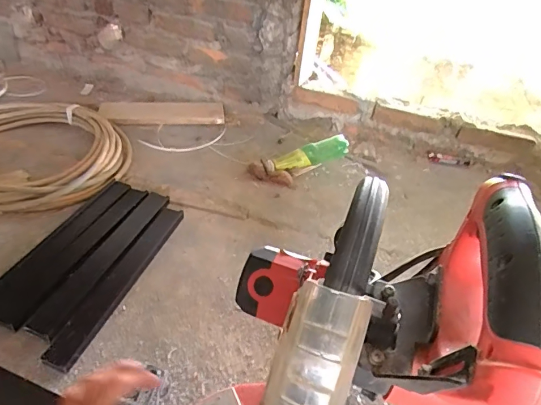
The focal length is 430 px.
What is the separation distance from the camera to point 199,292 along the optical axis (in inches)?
29.91

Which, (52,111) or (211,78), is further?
(211,78)

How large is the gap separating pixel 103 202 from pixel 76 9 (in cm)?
69.0

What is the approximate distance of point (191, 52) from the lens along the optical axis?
120.6 centimetres

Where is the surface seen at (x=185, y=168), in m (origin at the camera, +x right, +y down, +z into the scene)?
(-0.205, -0.083, 1.028)

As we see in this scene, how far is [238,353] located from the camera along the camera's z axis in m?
0.68

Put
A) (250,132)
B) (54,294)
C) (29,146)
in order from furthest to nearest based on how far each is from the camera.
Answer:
(250,132)
(29,146)
(54,294)

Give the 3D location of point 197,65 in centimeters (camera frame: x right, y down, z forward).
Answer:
(-21.0, -39.3, 122.1)

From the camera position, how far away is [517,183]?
314 millimetres

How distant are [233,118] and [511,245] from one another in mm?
1057

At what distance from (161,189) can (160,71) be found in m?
0.47

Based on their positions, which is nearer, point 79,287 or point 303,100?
point 79,287

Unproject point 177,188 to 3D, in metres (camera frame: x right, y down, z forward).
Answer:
(-0.213, -0.032, 0.970)

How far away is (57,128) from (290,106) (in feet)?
2.11

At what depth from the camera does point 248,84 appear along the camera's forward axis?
121.5 centimetres

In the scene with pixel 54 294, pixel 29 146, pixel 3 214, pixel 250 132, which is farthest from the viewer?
pixel 250 132

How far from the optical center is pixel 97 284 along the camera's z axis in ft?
2.37

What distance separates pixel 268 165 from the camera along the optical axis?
1.03 meters

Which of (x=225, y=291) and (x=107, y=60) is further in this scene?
(x=107, y=60)

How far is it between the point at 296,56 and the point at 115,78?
567 millimetres

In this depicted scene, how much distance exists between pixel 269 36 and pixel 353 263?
963 millimetres

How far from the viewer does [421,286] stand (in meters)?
0.38

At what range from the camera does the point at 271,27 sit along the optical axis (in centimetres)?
108.5
